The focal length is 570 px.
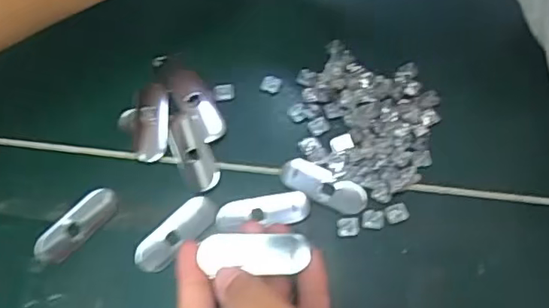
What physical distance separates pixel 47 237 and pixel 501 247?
0.811 ft

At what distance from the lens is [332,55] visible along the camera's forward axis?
354 millimetres

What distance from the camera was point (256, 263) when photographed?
0.259m

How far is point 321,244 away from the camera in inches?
12.13

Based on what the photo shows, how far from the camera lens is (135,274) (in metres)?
0.302

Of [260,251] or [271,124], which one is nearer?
[260,251]

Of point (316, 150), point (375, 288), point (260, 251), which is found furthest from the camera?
point (316, 150)

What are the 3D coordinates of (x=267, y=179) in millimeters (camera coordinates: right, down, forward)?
(-4, 15, 325)

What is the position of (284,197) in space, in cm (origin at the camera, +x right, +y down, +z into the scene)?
(0.6, 2.5, 31.7)

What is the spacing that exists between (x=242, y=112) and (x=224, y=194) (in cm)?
5.3

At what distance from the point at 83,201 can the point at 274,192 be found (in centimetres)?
10.7

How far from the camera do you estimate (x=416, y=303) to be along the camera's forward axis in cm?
29.8

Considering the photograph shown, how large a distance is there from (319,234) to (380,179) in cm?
4.8

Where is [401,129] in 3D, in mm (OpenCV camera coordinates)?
(75, -14, 334)

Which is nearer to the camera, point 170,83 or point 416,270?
point 416,270

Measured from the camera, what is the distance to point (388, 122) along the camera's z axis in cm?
33.6

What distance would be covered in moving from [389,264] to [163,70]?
179 millimetres

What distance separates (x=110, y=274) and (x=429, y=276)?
0.558 ft

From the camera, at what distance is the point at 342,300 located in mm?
297

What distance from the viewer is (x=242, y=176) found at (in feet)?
1.069

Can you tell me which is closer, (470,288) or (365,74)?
(470,288)

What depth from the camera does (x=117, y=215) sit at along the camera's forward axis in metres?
0.315

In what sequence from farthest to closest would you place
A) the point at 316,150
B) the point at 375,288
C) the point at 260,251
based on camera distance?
1. the point at 316,150
2. the point at 375,288
3. the point at 260,251
